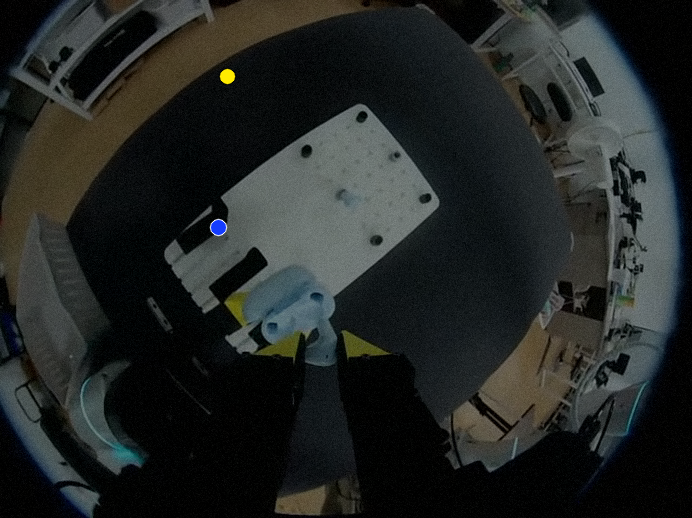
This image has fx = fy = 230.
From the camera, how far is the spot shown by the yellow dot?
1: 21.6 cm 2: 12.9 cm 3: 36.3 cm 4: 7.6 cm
1: 21.6 cm
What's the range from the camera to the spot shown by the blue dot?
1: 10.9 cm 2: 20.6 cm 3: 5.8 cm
2: 20.6 cm
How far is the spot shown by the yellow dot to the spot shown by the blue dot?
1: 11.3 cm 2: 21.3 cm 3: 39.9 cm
2: 21.3 cm
